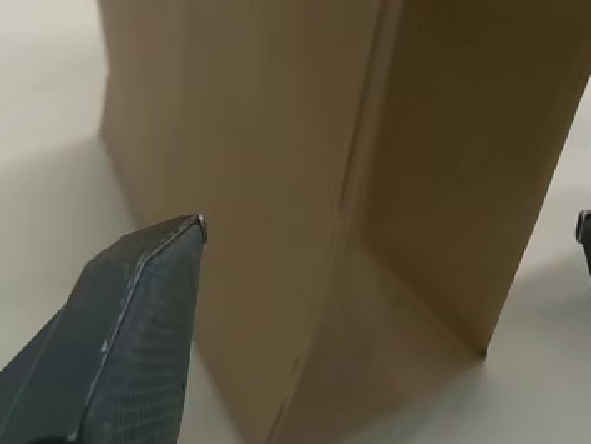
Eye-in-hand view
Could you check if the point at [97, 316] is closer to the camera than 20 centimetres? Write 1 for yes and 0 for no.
1

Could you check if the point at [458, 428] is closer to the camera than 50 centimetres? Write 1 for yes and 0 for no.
1

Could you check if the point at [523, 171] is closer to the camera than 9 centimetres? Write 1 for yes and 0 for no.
0

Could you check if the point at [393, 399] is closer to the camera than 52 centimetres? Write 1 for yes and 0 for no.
1

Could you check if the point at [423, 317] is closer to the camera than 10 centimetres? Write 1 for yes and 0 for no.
0

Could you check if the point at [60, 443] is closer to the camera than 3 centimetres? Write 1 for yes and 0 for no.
0

